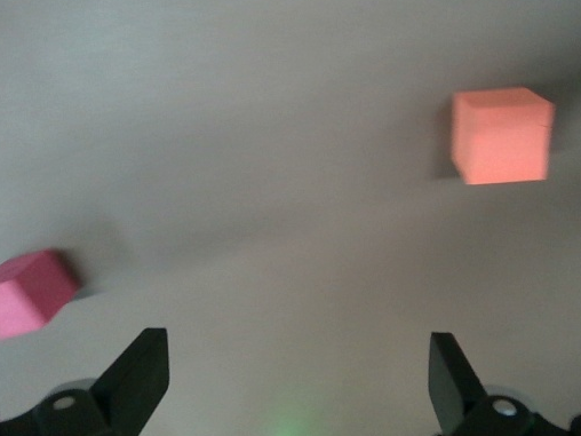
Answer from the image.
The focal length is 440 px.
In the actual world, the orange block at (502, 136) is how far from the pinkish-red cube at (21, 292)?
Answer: Approximately 46.1 centimetres.
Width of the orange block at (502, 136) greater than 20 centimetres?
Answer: No.
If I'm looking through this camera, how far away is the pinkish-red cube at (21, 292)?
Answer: 42.5 centimetres, roughly.
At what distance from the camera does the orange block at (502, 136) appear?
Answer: About 33.9 centimetres from the camera.
